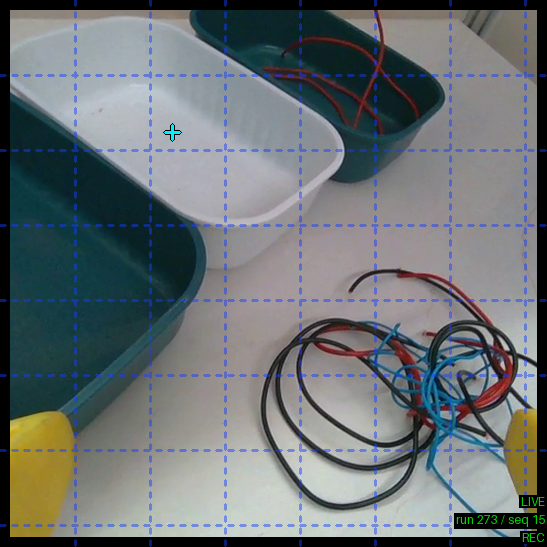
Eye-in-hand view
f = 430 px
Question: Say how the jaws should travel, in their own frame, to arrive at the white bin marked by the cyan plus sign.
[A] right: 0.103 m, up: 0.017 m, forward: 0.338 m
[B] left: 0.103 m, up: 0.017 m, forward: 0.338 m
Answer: [B]

